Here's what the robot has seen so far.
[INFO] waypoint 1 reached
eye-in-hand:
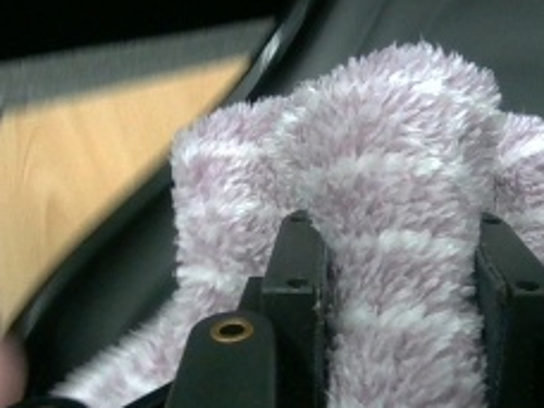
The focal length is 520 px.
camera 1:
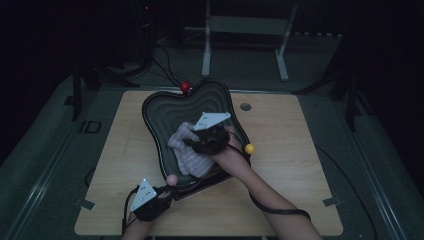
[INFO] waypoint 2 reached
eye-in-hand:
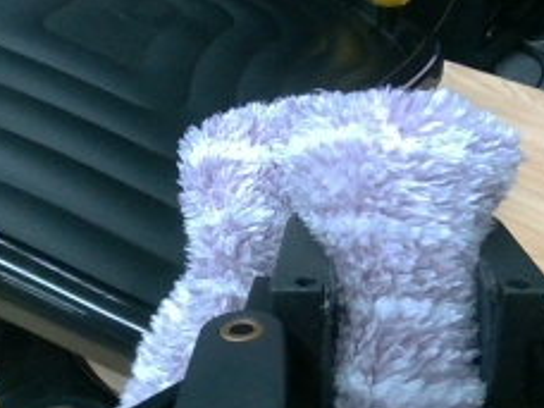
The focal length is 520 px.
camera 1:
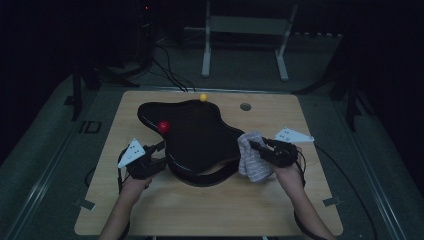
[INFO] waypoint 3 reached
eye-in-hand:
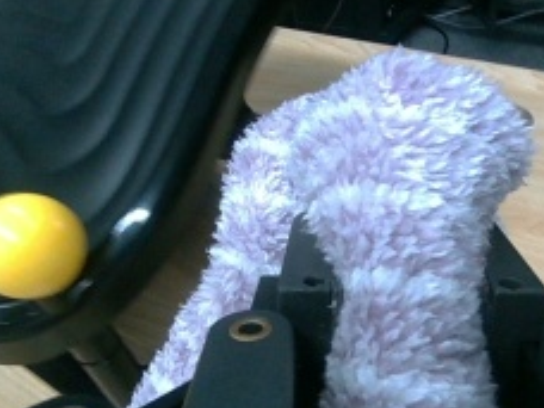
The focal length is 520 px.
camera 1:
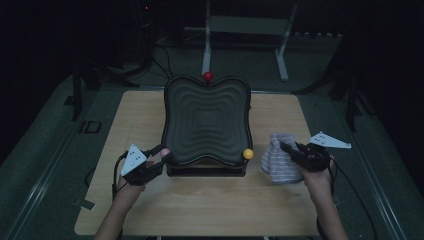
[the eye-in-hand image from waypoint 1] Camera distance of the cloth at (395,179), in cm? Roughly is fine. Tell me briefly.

Approximately 9 centimeters.

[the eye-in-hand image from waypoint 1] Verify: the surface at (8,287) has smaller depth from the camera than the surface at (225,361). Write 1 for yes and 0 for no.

0

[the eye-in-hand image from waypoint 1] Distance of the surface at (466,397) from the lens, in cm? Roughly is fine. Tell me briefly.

Roughly 8 centimeters.

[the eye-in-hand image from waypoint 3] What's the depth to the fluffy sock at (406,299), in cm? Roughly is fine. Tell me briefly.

Around 8 centimeters.

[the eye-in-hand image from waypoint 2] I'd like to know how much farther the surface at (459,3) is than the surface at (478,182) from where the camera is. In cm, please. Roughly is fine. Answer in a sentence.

It's 134 centimeters deeper.

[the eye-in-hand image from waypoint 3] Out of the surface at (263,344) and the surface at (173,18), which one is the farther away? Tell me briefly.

Probably the surface at (173,18).

